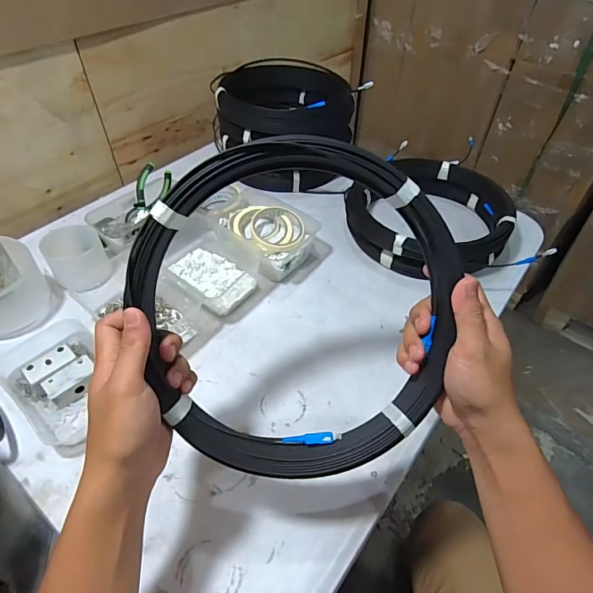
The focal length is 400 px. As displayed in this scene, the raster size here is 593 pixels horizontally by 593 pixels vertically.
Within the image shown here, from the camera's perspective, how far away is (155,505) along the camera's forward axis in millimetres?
436

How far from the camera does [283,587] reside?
15.21 inches

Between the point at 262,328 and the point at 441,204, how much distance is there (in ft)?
1.54

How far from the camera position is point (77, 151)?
85.6cm

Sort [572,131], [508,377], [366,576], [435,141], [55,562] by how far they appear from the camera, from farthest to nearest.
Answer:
[435,141]
[572,131]
[366,576]
[508,377]
[55,562]

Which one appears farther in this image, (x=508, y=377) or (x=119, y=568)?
(x=508, y=377)

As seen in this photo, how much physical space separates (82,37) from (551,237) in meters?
1.37

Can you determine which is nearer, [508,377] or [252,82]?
[508,377]

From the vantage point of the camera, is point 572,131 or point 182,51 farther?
point 572,131

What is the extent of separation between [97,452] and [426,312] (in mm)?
280

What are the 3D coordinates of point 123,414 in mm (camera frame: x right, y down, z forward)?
(-117, 79, 271)

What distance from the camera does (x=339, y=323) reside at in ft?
1.99

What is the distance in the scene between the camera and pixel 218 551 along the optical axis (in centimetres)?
41.0

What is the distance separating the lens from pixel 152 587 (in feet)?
1.27

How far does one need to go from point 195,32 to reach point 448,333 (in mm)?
947

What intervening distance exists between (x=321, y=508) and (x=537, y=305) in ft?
4.60

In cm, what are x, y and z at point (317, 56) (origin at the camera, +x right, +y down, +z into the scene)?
(6.9, -76.8, 128.3)

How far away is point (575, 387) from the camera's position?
1329mm

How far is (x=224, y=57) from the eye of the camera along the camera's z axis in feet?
3.38

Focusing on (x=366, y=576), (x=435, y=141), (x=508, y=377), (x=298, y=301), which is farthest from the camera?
(x=435, y=141)

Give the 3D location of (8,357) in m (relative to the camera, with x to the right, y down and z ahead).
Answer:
(-0.382, 0.081, 0.531)

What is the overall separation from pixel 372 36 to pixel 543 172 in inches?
28.05

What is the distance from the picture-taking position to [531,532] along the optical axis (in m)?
0.31
